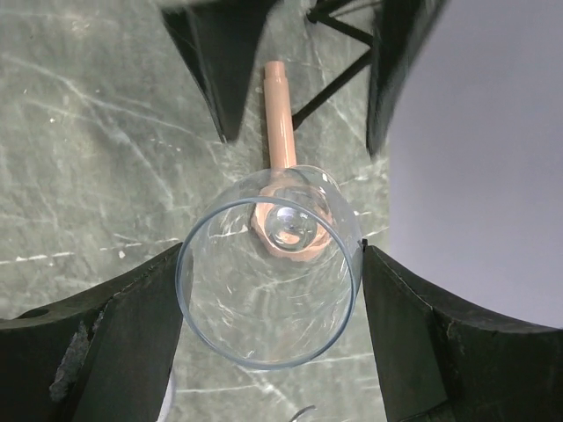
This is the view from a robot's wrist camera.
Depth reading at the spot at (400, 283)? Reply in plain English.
Seen from the camera, the spot at (400, 283) lies at a depth of 0.098 metres.
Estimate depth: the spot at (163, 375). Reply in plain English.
The distance between the lens and the spot at (163, 375) is 0.115 metres.
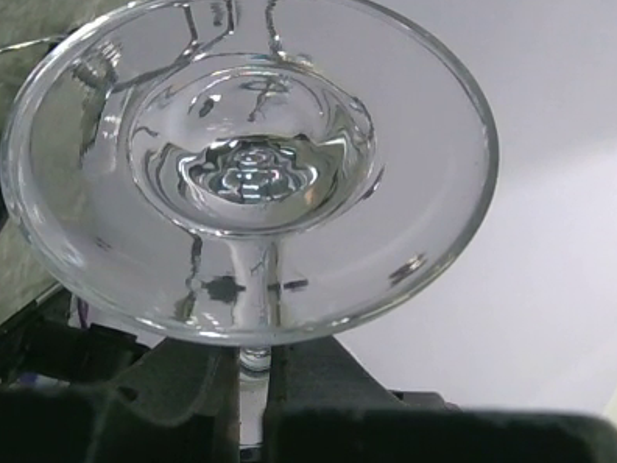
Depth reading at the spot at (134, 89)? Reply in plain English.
Seen from the camera, the spot at (134, 89) lies at a depth of 0.138 metres.
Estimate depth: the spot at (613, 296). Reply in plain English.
The distance between the lens and the spot at (613, 296) is 1.000 metres.
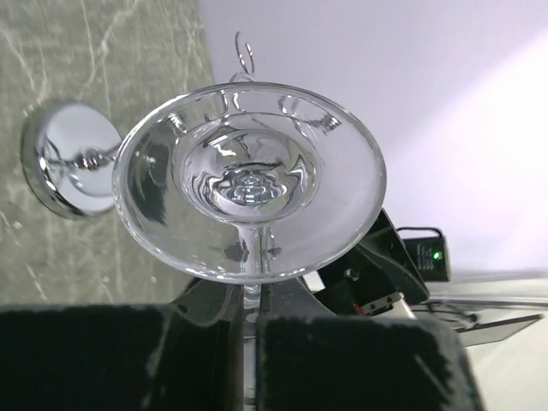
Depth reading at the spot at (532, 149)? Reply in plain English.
Seen from the camera, the spot at (532, 149) lies at a depth of 0.785 metres.
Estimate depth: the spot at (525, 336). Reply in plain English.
The distance between the lens and the spot at (525, 336) is 0.952 metres.
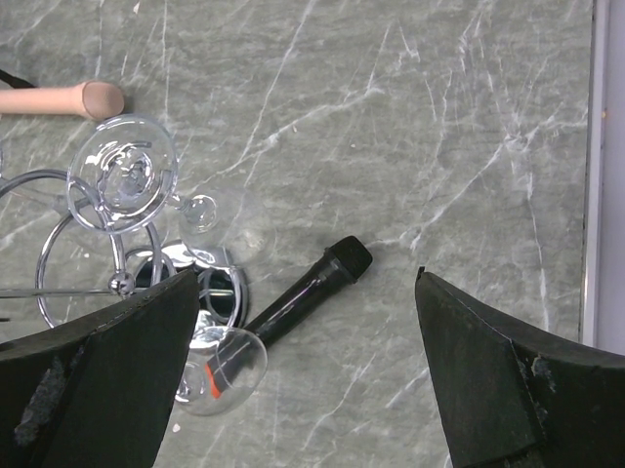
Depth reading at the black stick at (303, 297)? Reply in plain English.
Seen from the camera, the black stick at (303, 297) lies at a depth of 0.413 metres.
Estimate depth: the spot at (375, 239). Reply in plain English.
The distance between the lens and the spot at (375, 239) is 0.447 metres.
